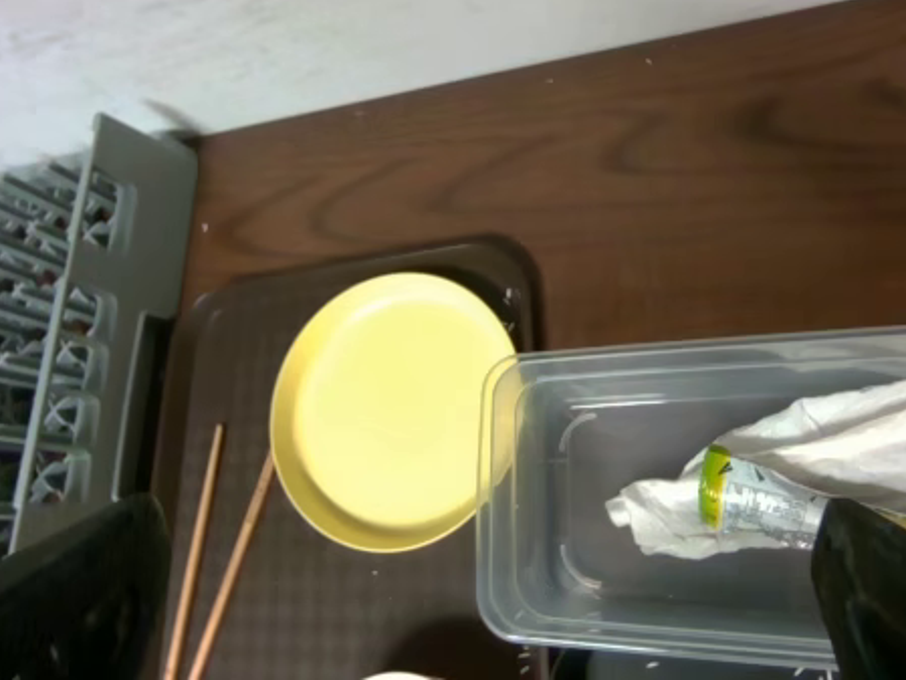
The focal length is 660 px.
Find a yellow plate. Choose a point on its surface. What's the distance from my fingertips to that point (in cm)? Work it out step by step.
Where the fingertips would meet: at (481, 554), depth ≈ 9.5 cm
Yellow plate: at (396, 354), depth ≈ 46.4 cm
Forward = object depth - fingertip depth = 46.4 - 9.5 = 36.9 cm
Right of the fingertips ≈ -6.1 cm
Down from the fingertips ≈ -0.6 cm
Straight-line distance = √(forward² + right² + down²) = √(36.9² + (-6.1)² + (-0.6)²) = 37.4 cm
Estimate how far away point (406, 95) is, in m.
0.541
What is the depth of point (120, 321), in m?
0.504
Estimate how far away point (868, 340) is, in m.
0.320
